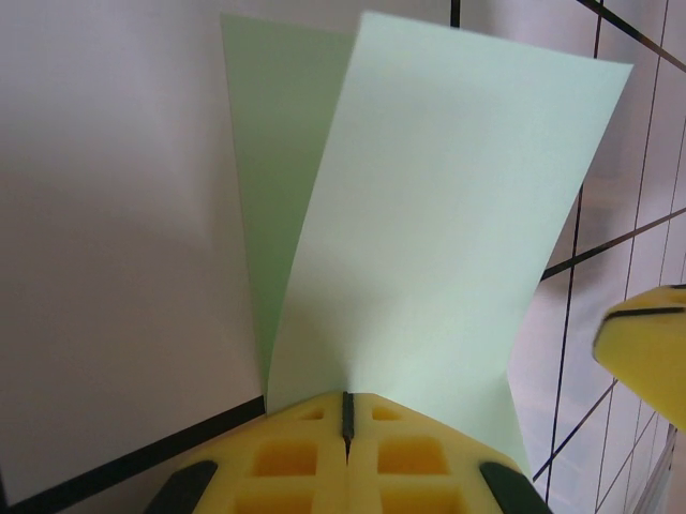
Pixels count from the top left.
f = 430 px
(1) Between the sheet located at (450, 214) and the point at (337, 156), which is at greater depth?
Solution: the sheet located at (450, 214)
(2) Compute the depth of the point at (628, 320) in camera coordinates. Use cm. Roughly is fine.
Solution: 13 centimeters
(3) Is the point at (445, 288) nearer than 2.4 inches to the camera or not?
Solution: no
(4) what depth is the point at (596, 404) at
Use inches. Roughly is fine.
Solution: 10 inches
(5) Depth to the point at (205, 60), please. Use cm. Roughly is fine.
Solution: 6 centimeters
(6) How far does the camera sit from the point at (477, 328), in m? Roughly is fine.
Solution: 0.13 meters
